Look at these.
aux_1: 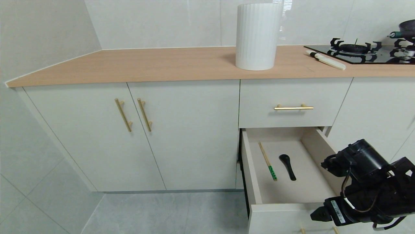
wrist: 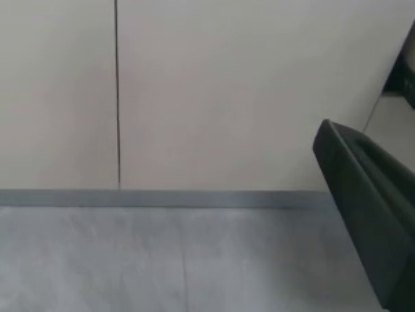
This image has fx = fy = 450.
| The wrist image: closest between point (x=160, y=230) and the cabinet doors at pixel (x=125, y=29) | The cabinet doors at pixel (x=125, y=29). |
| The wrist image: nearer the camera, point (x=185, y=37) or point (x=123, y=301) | Point (x=185, y=37). |
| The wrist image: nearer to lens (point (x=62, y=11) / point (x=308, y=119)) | Point (x=62, y=11). |
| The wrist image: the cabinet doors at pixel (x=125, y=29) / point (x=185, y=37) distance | 84 mm. |
